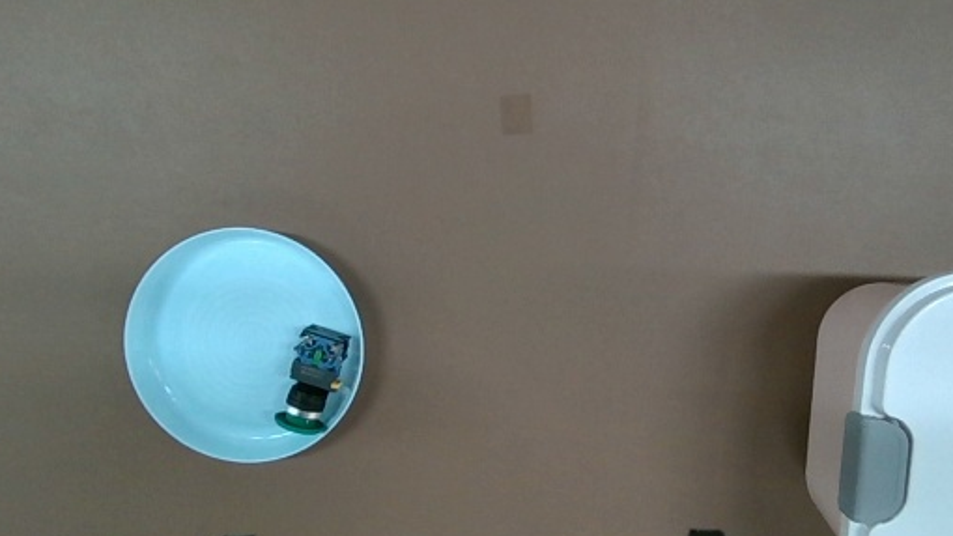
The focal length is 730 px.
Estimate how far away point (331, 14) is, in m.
0.549
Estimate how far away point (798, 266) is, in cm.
56.9
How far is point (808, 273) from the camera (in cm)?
57.0
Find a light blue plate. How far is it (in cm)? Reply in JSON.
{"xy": [221, 309], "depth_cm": 57.0}
